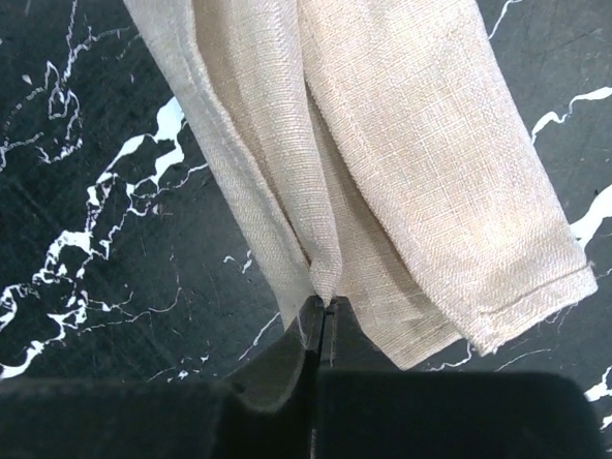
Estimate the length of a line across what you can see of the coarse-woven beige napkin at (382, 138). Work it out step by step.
Real span ≈ 10.5 cm
Opposite edges: (233, 213), (502, 79)
Span in the image = √((502 - 233)² + (213 - 79)²) = 301 px
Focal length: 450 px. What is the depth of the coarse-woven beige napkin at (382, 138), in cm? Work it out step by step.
Depth = focal length × real span / span in the image = 450 × 10.5 / 301 = 15.7 cm
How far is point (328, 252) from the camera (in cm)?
14.3
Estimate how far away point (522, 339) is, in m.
0.179
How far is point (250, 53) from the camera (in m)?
0.136
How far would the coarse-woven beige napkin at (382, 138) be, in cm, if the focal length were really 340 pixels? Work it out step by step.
Depth = focal length × real span / span in the image = 340 × 10.5 / 301 = 11.9 cm
